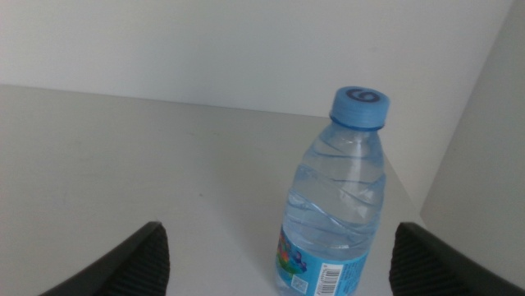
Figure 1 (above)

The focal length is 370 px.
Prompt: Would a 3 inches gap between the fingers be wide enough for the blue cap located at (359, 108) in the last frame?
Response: Yes

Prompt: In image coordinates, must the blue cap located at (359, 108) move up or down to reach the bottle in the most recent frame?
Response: Down

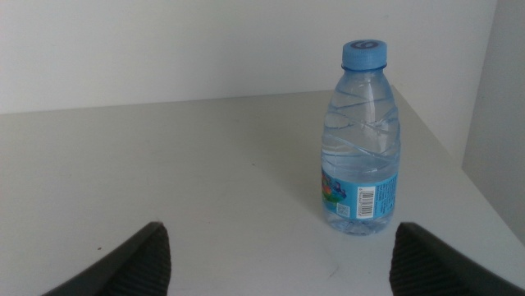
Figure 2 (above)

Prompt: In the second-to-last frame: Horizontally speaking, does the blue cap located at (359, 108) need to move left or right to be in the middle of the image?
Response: Left

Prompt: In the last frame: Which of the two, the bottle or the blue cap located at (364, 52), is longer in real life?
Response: The bottle

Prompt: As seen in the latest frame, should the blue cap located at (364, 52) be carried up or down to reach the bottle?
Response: Down

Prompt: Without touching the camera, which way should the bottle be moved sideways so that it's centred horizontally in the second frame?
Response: Left

